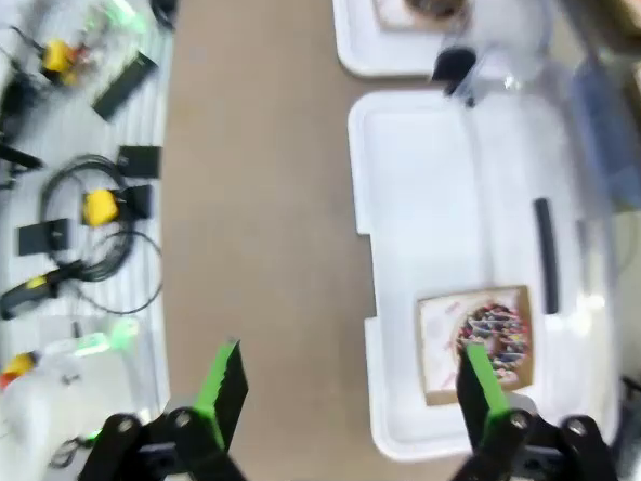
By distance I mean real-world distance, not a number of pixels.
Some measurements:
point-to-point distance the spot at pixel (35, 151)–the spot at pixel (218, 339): 623 mm
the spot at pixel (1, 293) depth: 647 mm
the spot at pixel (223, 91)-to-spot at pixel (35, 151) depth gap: 167 mm
